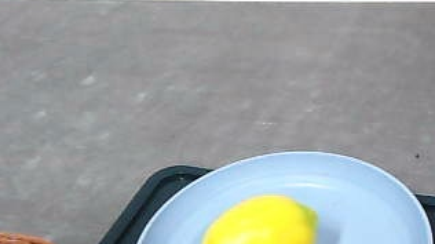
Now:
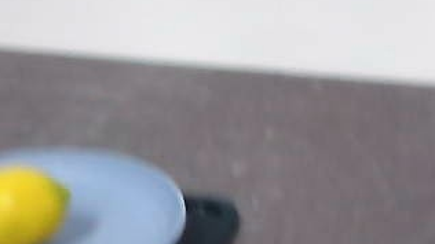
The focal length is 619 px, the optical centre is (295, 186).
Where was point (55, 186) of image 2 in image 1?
[304, 213]
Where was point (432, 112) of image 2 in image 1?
out of view
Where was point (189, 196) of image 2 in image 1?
[422, 193]
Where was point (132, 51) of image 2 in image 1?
out of view
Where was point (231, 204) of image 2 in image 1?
out of view
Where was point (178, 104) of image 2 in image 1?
[388, 63]
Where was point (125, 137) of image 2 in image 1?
[343, 112]
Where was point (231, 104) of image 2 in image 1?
out of view
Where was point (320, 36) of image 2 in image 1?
out of view
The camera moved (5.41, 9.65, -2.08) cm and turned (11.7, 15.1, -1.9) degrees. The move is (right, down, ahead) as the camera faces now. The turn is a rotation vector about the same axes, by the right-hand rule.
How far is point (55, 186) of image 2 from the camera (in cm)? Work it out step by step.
In image 1: (304, 213)
Lens distortion: small
Corrected for the turn = (304, 213) rotated by (-11.7, -15.1, 1.9) degrees = (131, 344)
Shift in y = 344 − 186 = 158 px
Pixels from centre = 344 − 186 = 158 px
Depth = (focal length × move down − pixels from centre × move ahead) / shift = (619 × 9.65 − 158 × (-2.08)) / 158 = (5973.35 − (-328.64)) / 158 = 6301.99 / 158 = 39.9 cm
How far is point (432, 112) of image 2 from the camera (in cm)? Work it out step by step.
In image 1: out of view, so can't triangulate
Estimated depth ≈ 69.8 cm
